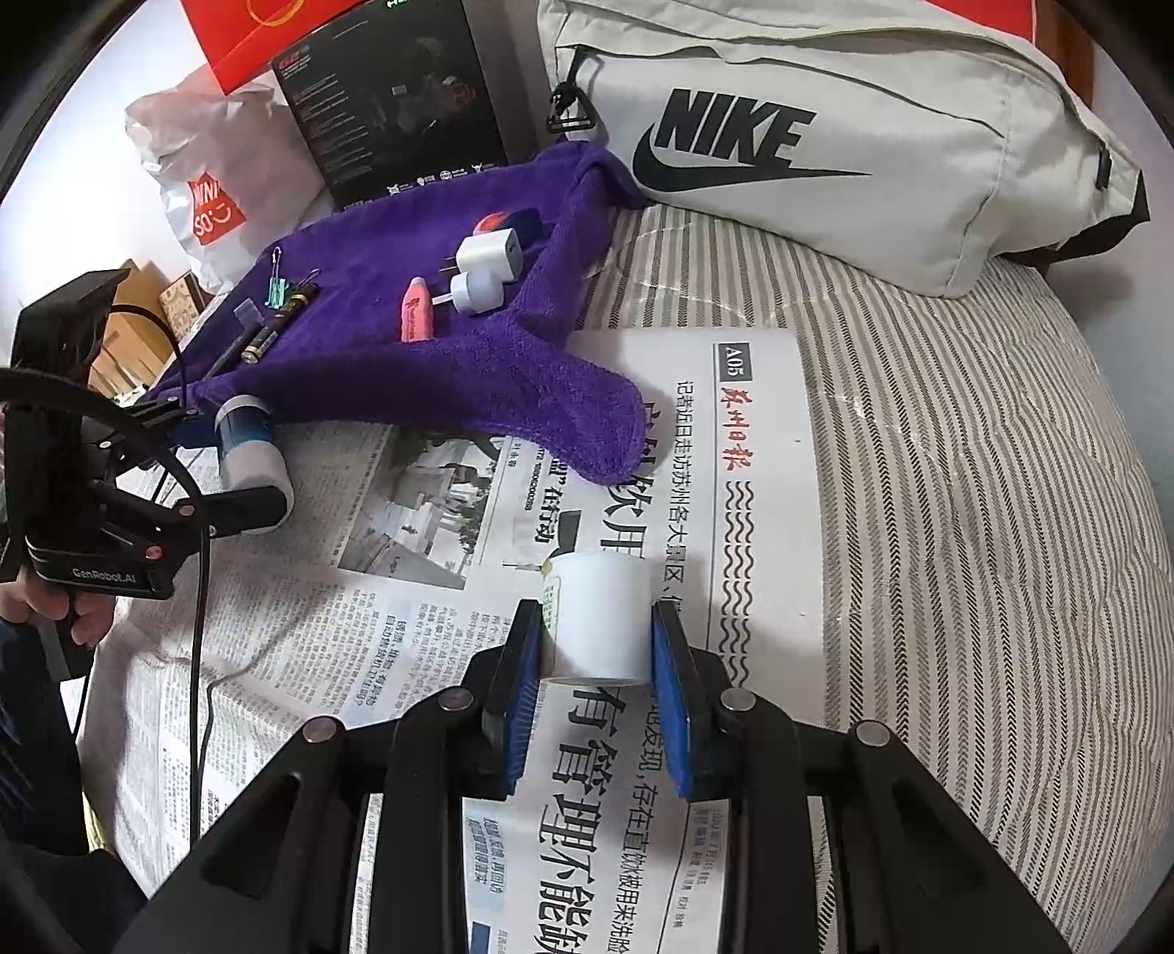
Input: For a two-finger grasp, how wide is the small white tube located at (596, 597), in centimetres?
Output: 2.6 centimetres.
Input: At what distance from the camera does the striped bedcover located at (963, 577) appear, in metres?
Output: 0.118 metres.
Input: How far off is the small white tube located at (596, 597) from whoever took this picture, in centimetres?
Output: 10.6 centimetres.
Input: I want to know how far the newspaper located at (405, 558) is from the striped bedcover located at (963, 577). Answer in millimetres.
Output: 203 millimetres.
